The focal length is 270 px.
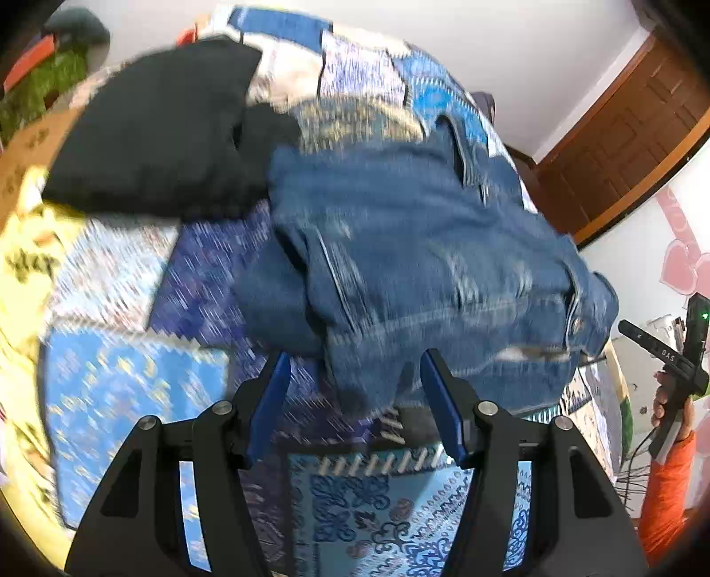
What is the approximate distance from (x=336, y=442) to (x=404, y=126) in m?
0.36

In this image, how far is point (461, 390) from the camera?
83 mm

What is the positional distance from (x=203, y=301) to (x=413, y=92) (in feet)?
1.57

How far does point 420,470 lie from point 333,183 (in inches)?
9.61

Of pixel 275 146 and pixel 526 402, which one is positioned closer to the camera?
pixel 526 402

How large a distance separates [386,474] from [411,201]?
232mm

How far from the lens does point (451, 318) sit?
0.14 meters

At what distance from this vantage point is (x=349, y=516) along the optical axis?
125 millimetres

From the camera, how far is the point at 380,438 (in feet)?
0.47

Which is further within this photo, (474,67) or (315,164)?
(474,67)

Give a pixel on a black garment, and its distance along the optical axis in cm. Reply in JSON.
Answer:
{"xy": [151, 129], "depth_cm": 16.5}

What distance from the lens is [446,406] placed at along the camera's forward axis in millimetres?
79

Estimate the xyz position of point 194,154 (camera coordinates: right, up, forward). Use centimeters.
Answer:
(-14.0, 11.4, 18.5)

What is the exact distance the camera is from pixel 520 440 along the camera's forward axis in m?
0.06

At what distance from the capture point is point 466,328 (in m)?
0.14

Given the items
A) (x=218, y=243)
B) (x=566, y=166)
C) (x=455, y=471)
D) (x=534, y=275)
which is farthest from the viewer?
(x=566, y=166)

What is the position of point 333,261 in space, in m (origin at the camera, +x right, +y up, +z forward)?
(-0.011, 0.012, 0.133)

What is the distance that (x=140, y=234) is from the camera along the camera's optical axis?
0.696 feet

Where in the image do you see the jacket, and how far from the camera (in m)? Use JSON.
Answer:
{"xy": [422, 266], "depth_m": 0.141}
